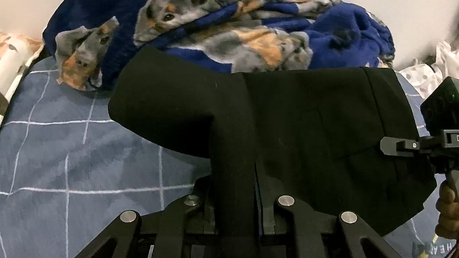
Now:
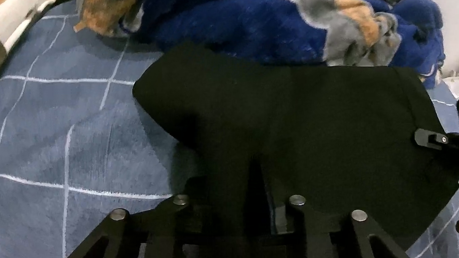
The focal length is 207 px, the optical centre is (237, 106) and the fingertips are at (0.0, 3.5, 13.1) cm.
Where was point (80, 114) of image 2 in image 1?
[71, 144]
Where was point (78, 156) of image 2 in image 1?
[72, 171]
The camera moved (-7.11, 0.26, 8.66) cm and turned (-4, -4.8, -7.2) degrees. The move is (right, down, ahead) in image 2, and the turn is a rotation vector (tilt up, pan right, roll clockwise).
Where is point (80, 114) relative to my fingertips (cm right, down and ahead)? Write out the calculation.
Same point in image 1: (71, 144)
Lens distortion: too large to triangulate
Depth: about 14.3 cm
Right of the camera: about -13.8 cm
Down from the camera: about 0.7 cm
From the fingertips = (right, down, depth) - fingertips = (-13.8, 0.7, 14.3) - (0.0, 3.5, 13.1) = (-13.8, -2.8, 1.2) cm
Between the fingers? no
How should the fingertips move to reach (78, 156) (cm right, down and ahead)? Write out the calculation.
Same point in image 1: (72, 171)
Lens distortion: too large to triangulate
Depth: about 12.1 cm
Right of the camera: about -12.2 cm
Down from the camera: about 3.8 cm
From the fingertips = (right, down, depth) - fingertips = (-12.2, 3.8, 12.1) - (0.0, 3.5, 13.1) = (-12.2, 0.3, -1.0) cm
Between the fingers? no
